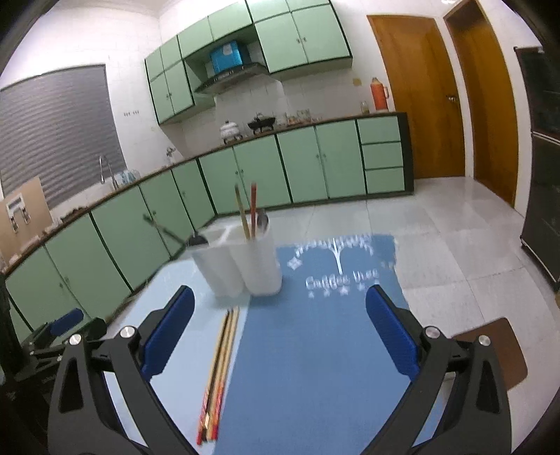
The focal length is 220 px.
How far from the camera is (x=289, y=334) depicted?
287mm

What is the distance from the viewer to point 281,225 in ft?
6.10

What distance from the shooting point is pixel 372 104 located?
1768mm

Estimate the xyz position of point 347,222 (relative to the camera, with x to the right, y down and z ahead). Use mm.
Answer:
(511, -48, 1610)

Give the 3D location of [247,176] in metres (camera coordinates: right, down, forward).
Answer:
(-0.335, -0.527, 2.119)

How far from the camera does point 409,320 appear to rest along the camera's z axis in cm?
7.2

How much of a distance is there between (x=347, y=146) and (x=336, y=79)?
89.7 centimetres

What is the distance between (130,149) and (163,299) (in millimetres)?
2234

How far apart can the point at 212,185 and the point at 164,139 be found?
0.99 m

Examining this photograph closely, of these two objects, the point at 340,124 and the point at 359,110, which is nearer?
the point at 340,124

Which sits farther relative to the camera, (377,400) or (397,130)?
(397,130)

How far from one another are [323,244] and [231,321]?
0.26 meters

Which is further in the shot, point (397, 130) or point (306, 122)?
point (306, 122)

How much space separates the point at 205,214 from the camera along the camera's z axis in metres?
2.26

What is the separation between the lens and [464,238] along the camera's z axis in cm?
101.5

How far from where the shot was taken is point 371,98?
72.29 inches

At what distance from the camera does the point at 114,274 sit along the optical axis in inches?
46.81

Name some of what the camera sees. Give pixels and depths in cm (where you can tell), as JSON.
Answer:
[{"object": "brown coaster", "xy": [497, 347]}, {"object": "darker blue mat", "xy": [315, 350], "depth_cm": 25.2}]
